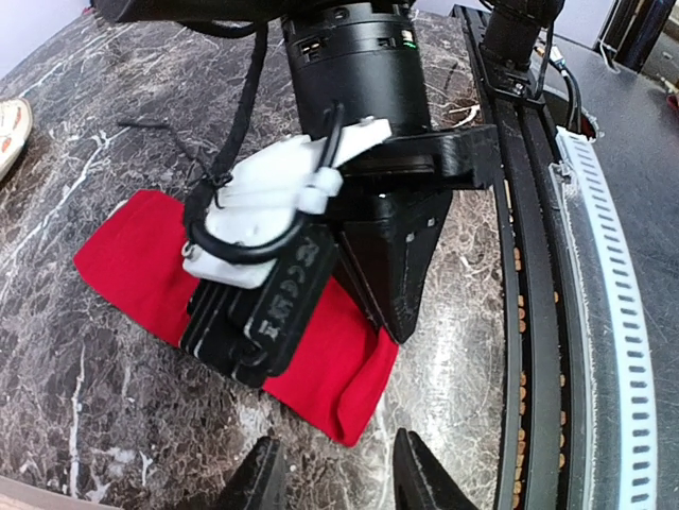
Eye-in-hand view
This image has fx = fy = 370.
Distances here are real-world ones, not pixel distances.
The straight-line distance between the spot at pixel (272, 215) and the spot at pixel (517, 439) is seven inches.
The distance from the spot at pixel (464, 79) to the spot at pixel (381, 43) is eleven inches.
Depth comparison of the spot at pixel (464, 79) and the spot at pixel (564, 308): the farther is the spot at pixel (464, 79).
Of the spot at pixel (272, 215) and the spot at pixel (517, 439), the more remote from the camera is the spot at pixel (517, 439).
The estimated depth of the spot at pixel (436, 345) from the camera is eight inches.
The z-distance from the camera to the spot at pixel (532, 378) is seven inches.
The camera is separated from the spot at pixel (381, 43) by four inches.
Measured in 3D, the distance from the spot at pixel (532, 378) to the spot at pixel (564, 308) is two inches.
